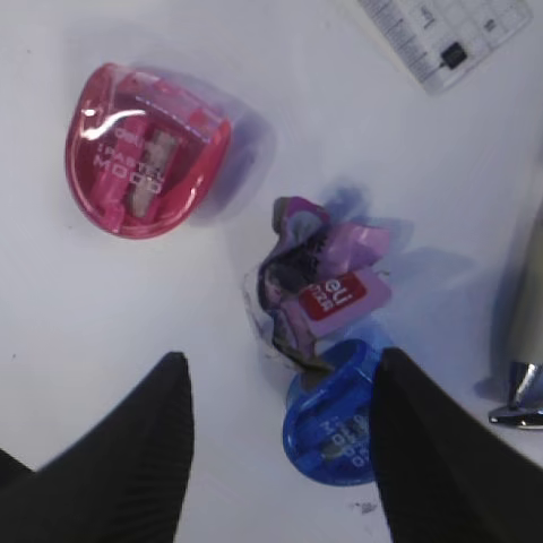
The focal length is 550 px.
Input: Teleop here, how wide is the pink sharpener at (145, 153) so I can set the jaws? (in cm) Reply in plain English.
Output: It's about 4 centimeters across.
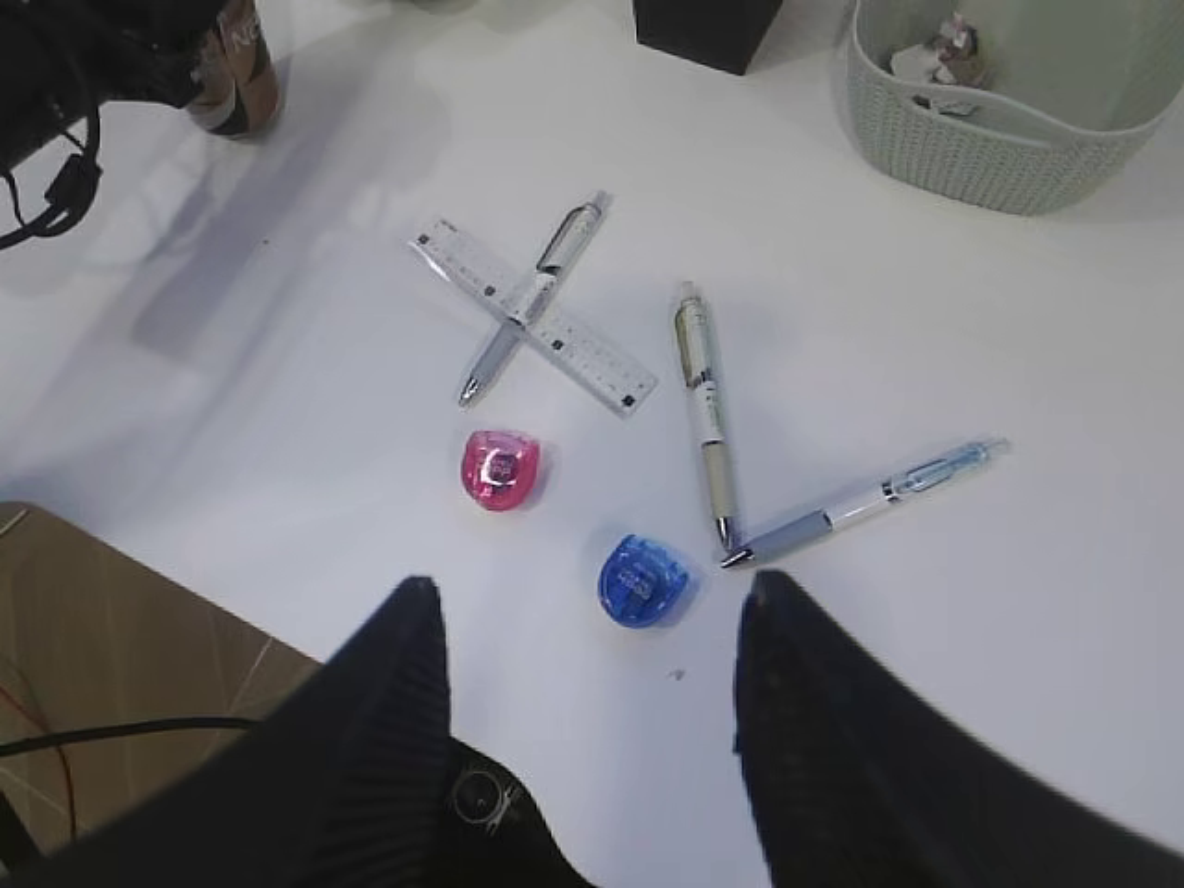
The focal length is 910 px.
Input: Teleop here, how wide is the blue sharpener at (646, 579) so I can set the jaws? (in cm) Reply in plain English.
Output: It's about 4 centimeters across.
